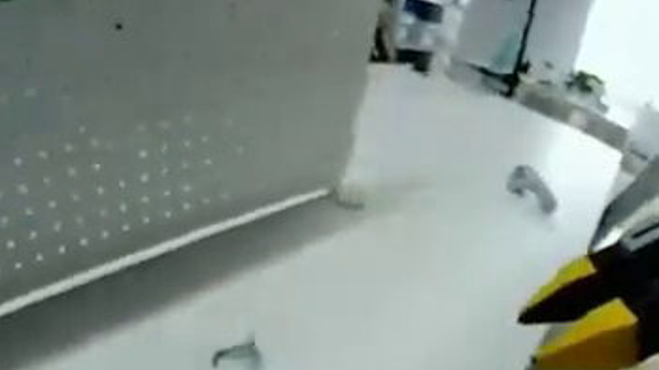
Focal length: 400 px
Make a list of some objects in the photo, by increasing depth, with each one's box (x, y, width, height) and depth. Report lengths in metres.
gray metal hook: [506, 164, 51, 51]; 0.762 m
green plant: [565, 70, 39, 24]; 3.191 m

